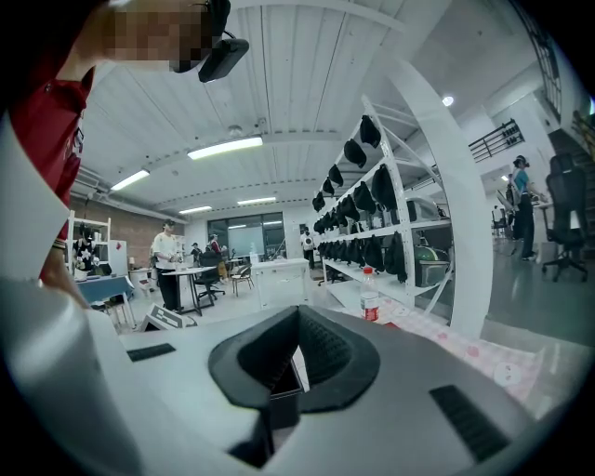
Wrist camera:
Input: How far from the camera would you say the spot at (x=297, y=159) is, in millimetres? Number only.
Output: 2858
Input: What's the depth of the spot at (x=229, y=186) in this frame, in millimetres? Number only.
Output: 3576
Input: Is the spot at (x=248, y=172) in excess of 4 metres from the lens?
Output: nope
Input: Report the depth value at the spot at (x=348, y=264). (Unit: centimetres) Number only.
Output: 143.0
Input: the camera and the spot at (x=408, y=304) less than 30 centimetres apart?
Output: nope
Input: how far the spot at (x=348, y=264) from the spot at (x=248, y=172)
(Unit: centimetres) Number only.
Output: 300.3
